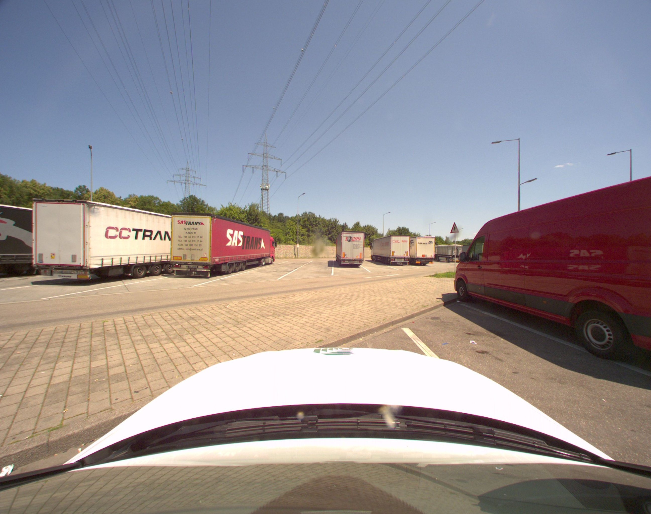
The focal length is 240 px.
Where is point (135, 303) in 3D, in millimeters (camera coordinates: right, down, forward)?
(-6276, 1518, 7847)

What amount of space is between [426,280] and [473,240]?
18.3 ft

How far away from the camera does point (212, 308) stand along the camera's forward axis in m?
6.26

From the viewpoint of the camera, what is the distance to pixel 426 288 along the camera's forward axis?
10109mm

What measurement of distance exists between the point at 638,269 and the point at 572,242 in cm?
109

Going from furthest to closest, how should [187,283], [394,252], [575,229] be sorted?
[394,252] → [187,283] → [575,229]

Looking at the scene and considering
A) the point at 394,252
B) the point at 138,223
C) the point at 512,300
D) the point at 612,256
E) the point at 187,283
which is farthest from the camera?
the point at 394,252

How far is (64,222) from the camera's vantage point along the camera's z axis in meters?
11.4

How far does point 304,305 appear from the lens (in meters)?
6.76

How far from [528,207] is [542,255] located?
1.19 meters

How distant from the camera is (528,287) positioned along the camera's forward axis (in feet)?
16.5

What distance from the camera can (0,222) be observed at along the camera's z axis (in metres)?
13.1

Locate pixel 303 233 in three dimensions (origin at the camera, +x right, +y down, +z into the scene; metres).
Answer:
(-5.84, -4.69, 53.31)

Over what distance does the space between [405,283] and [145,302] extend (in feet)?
34.3

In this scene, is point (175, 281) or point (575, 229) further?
point (175, 281)

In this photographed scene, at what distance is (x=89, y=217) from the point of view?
11500 millimetres

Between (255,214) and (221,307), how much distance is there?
4148cm

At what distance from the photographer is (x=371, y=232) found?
233 feet

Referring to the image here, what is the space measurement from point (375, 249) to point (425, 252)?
1136cm

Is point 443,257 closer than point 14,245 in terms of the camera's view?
No

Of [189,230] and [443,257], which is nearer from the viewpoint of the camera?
[189,230]

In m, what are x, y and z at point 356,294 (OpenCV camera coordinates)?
(0.94, 1.36, 8.51)

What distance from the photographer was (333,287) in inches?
401
